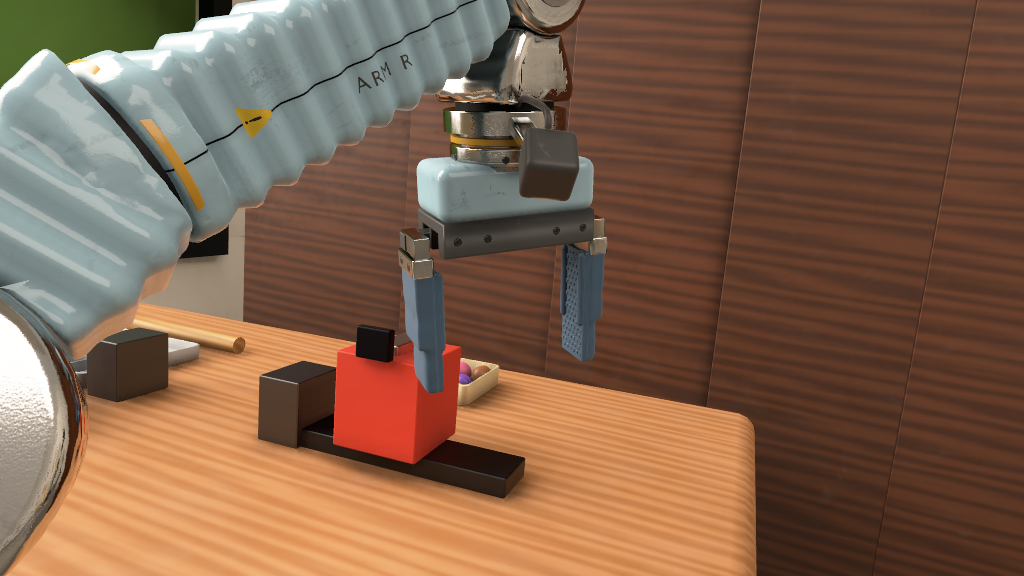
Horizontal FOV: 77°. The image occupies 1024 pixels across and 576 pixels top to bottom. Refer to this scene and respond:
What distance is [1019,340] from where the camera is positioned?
0.840 meters

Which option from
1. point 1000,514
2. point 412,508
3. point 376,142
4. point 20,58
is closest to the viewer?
point 412,508

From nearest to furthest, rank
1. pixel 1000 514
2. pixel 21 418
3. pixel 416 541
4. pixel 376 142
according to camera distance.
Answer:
pixel 21 418, pixel 416 541, pixel 1000 514, pixel 376 142

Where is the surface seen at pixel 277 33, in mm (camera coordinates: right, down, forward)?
(-84, -91, 229)

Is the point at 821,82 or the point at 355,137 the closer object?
the point at 355,137

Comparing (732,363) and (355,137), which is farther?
(732,363)

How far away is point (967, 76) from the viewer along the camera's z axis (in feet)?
2.715

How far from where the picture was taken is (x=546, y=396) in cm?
88.9

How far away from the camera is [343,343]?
107.9cm

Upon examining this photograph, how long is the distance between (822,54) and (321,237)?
93.3cm

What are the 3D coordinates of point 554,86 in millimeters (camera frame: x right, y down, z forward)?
(23, -108, 343)

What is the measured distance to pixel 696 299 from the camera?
997mm

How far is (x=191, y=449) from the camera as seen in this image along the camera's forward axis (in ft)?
2.076

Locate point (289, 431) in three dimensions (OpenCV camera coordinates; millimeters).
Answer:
(-227, 146, 652)

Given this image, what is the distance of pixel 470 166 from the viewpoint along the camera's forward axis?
34.4 cm

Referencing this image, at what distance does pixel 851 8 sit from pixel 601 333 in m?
0.581

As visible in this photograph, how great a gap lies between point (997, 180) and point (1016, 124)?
0.235 feet

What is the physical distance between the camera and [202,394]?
2.578 feet

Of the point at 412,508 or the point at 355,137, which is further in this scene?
the point at 412,508

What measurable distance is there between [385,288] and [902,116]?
894 mm

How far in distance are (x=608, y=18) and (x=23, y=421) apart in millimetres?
986

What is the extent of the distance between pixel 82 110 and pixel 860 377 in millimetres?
969

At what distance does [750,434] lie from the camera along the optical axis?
0.829 metres
